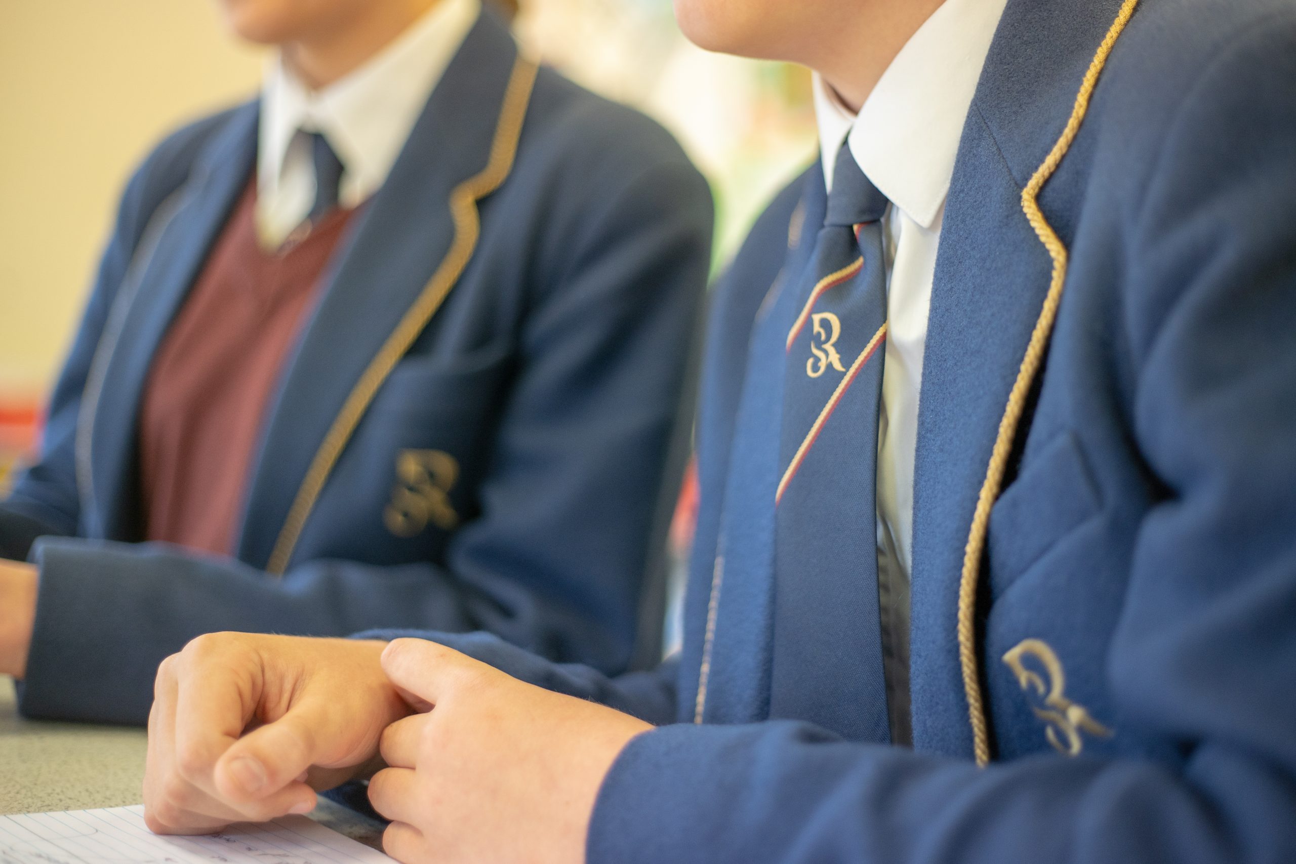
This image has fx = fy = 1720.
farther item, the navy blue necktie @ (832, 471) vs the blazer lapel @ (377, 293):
blazer lapel
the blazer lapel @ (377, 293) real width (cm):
7
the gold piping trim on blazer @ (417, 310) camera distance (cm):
105
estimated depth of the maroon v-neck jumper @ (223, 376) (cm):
116
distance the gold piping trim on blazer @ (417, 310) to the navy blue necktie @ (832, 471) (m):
0.37
